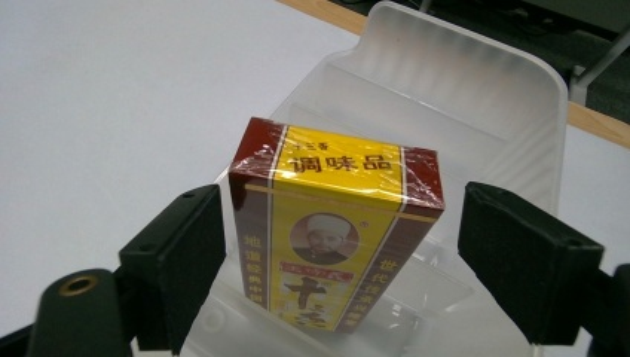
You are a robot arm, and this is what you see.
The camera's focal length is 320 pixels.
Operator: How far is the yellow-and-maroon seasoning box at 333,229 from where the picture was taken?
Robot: Approx. 102 millimetres.
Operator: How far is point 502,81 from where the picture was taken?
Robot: Approx. 208 millimetres.
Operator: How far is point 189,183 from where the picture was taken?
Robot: Approx. 230 millimetres.
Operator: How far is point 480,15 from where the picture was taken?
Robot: Approx. 1734 millimetres.
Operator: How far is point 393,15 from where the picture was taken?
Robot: Approx. 212 millimetres.
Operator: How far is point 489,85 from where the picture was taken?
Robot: Approx. 214 millimetres.
